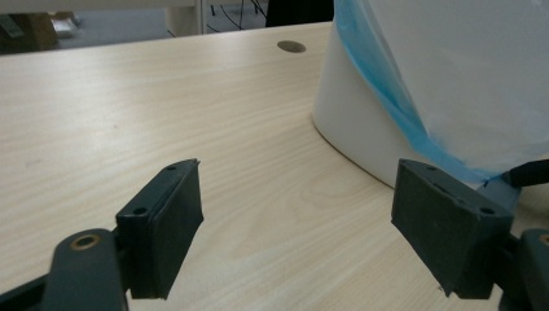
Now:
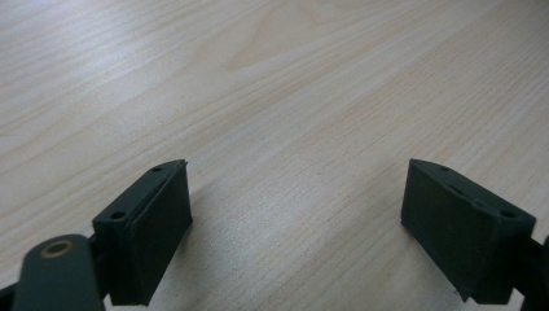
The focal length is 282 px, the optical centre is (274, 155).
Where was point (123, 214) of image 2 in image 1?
on the gripper
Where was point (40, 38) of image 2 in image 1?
[94, 209]
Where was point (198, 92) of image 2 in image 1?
[209, 275]
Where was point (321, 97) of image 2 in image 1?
[299, 288]
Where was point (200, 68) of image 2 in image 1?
[212, 251]
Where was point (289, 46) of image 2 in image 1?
[278, 236]
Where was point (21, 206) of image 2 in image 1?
out of view
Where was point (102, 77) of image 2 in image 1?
hidden
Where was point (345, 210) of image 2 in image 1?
out of view
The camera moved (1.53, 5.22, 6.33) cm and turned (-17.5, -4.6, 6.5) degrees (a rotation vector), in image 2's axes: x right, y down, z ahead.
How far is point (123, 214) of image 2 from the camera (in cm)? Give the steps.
Match in image 1: it moves with the camera, so can't triangulate
Depth ≈ 6.2 cm
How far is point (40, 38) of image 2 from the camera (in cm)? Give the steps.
Match in image 1: (94, 209)
Lens distortion: small
Without the rotation = (94, 209) rotated by (17.5, 4.6, -6.5) degrees = (130, 139)
Disparity in y = 139 − 38 = 101 px
Pixels from centre = 139 − 155 = -16 px
Depth = (focal length × move down − pixels from centre × move ahead) / disparity = (282 × 5.22 − (-16) × 6.33) / 101 = (1472.04 − (-101.28)) / 101 = 1573.32 / 101 = 15.6 cm
